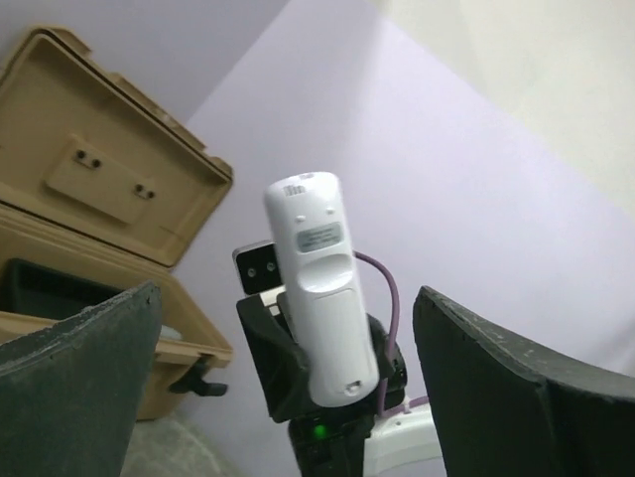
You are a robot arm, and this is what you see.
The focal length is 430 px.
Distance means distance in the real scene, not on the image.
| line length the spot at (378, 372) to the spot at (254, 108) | 0.724 meters |
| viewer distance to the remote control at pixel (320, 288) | 0.244 meters |
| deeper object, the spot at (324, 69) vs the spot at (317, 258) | the spot at (324, 69) |
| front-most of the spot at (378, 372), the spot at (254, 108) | the spot at (378, 372) |
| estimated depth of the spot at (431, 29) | 0.929 meters |
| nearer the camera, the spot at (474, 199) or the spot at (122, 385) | the spot at (122, 385) |
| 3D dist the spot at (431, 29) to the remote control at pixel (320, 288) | 0.870 meters |
